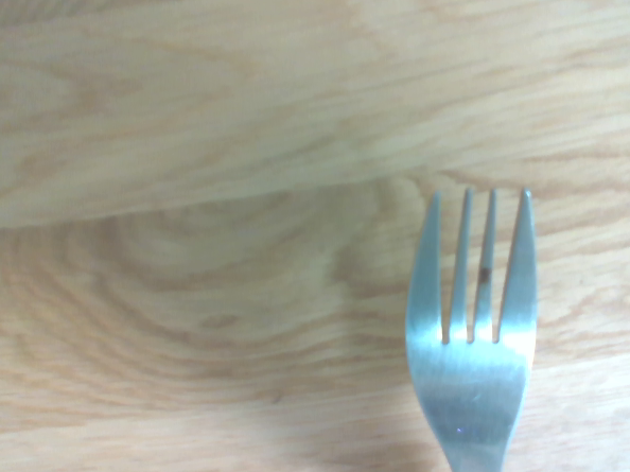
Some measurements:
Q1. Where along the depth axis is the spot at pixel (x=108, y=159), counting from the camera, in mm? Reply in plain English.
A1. I'd say 163 millimetres.

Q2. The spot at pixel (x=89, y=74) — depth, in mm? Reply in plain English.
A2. 163 millimetres.

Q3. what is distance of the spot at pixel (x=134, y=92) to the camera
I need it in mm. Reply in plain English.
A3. Somewhere near 163 millimetres.

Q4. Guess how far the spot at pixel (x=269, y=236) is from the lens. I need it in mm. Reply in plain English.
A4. Roughly 162 millimetres.

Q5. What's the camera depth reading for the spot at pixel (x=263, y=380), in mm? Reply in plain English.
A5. It's roughly 162 millimetres from the lens.

